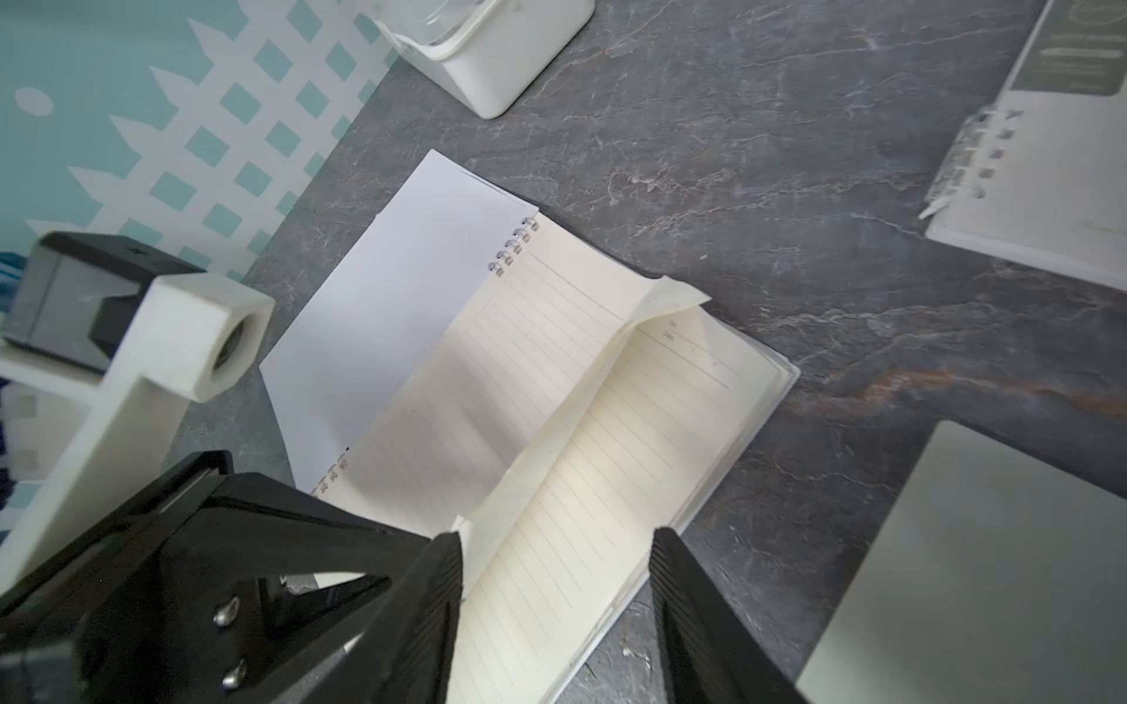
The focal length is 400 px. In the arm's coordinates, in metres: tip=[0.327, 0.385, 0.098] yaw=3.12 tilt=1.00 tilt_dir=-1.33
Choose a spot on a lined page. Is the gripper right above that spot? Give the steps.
Lined page: at (694, 387)
Going straight down, the gripper lands at: (630, 566)
Error right in the image ~ 0.036 m
Error up in the image ~ 0.068 m
Image right, in the arm's axes = (cos(yaw), sin(yaw)) = (cos(3.12), sin(3.12)) = (-1.000, 0.022)
Image up, in the arm's axes = (-sin(yaw), cos(yaw)) = (-0.022, -1.000)
Move = error right * image right + error up * image up = 0.036 * (-1.000, 0.022) + 0.068 * (-0.022, -1.000) = (-0.037, -0.067) m
Target = tip + move = (0.327, 0.385) + (-0.037, -0.067) = (0.290, 0.318) m
Length of the move = sqrt((-0.037)**2 + (-0.067)**2) = 0.077 m
Lined up (within 0.02 m)? 0.077 >= 0.02, so no
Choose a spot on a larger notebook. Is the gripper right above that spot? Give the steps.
Larger notebook: at (584, 402)
Going straight down, the gripper lands at: (630, 566)
Error right in the image ~ -0.015 m
Error up in the image ~ 0.066 m
Image right, in the arm's axes = (cos(yaw), sin(yaw)) = (cos(3.12), sin(3.12)) = (-1.000, 0.022)
Image up, in the arm's axes = (-sin(yaw), cos(yaw)) = (-0.022, -1.000)
Move = error right * image right + error up * image up = -0.015 * (-1.000, 0.022) + 0.066 * (-0.022, -1.000) = (0.014, -0.066) m
Target = tip + move = (0.327, 0.385) + (0.014, -0.066) = (0.341, 0.319) m
Length of the move = sqrt(0.014**2 + (-0.066)**2) = 0.067 m
Lined up (within 0.02 m)? 0.067 >= 0.02, so no
